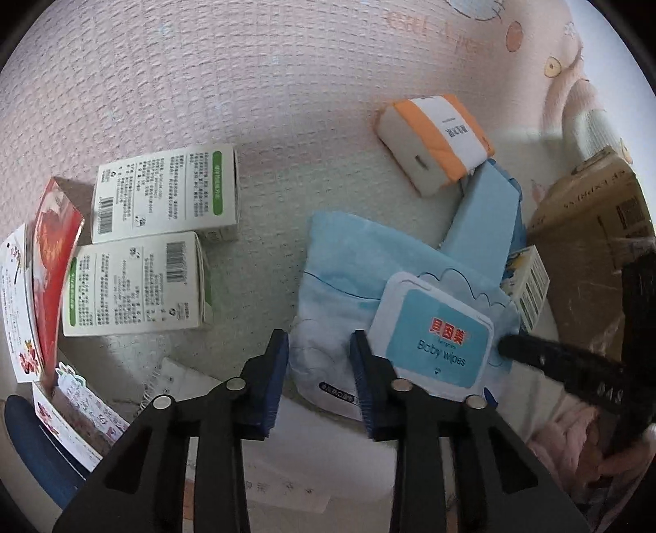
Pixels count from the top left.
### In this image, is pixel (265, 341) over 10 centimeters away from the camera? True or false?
true

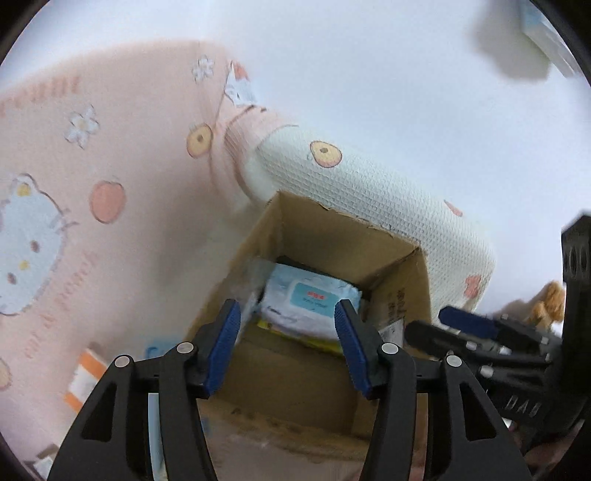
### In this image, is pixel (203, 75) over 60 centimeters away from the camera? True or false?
false

